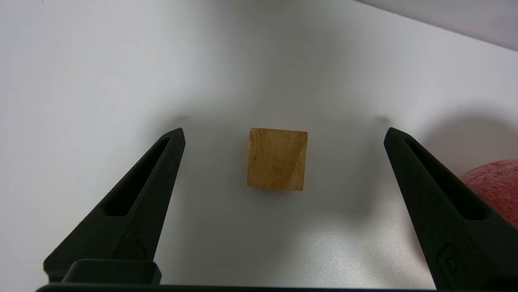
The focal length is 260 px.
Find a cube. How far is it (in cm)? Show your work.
Location: (277, 159)
Edge pixels: (274, 190), (279, 129)
Size in pixels = √((279 - 274)² + (190 - 129)²) = 61 px
True size ≈ 2.7 cm
Depth = focal length · true size / size in pixels = 260 · 2.7 / 61 = 11.5 cm
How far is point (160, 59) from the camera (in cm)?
14.5
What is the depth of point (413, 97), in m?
0.14
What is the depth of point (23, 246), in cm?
15.0
